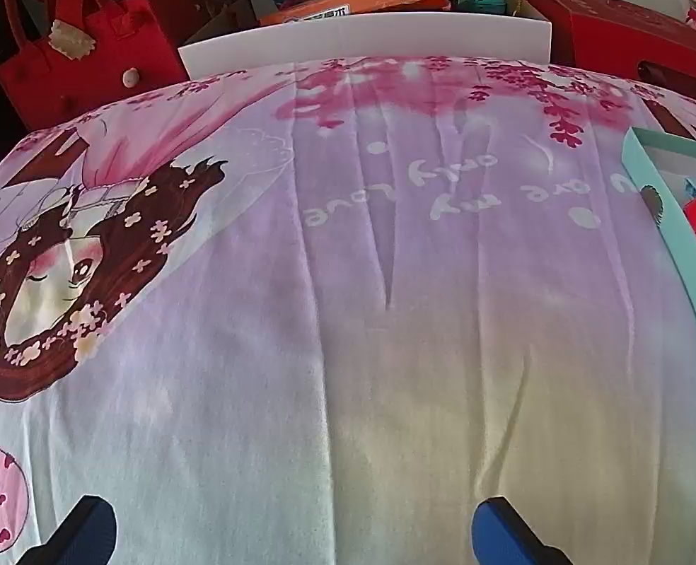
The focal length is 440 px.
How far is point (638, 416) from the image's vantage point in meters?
0.142

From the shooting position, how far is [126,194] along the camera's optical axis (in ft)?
0.927

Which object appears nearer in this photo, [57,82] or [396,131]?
[396,131]

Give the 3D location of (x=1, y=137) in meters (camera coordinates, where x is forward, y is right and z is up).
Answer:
(0.484, -0.505, 0.261)

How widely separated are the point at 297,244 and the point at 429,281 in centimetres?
6.9

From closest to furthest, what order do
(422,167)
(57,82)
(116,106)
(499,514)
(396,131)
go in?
(499,514)
(422,167)
(396,131)
(116,106)
(57,82)

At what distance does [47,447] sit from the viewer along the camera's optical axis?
0.158 metres

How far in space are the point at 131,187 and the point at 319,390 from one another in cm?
22.3

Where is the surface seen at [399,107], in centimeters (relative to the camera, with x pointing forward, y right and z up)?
(31.1, 4.1, 13.4)

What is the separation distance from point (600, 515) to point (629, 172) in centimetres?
22.6

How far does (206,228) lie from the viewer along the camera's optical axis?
0.238 metres

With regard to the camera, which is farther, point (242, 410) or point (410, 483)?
point (242, 410)

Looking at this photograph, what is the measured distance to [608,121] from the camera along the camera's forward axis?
0.951ft

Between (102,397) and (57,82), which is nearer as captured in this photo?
(102,397)

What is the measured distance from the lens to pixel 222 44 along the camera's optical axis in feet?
1.405

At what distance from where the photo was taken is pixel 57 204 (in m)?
0.293

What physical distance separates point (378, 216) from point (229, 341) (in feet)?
0.334

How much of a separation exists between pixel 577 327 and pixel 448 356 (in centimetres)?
6.3

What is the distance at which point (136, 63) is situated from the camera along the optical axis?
452 millimetres

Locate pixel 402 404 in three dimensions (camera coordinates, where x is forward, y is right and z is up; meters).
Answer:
(0.158, 0.021, -0.045)

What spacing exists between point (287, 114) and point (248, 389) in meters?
0.236

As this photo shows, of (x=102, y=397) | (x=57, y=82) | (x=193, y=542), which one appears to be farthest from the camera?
(x=57, y=82)

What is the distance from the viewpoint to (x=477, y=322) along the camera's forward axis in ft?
0.587
